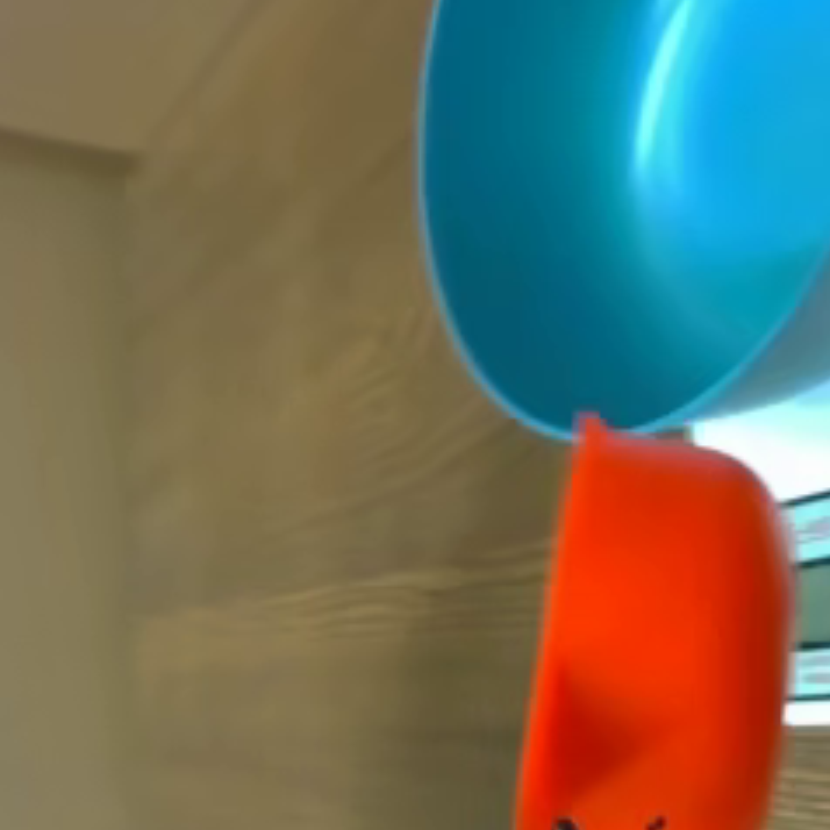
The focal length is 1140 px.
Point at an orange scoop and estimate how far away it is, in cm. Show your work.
Pixel: (660, 681)
Opposite edges: (543, 647), (787, 685)
Span in the image = √((787 - 543)² + (685 - 647)²) = 247 px
Real span ≈ 2.7 cm
Depth = focal length × real span / span in the image = 1140 × 2.7 / 247 = 12.5 cm
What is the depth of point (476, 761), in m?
0.485
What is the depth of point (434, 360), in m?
0.514
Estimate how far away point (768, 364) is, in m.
0.217
